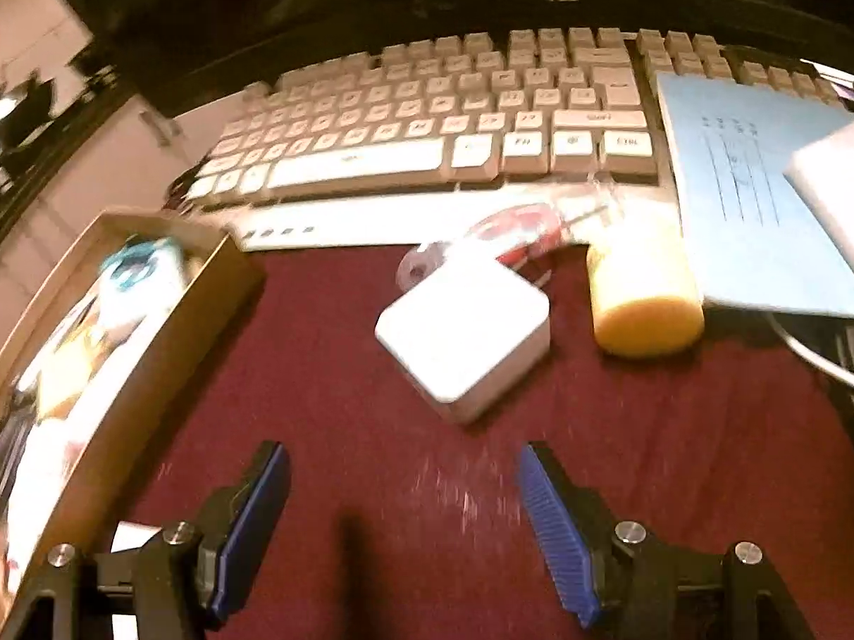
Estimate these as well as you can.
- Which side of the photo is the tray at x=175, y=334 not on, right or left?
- Right.
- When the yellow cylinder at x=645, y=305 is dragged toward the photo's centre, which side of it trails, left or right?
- Right.
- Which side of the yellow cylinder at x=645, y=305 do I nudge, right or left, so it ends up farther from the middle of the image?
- Left.
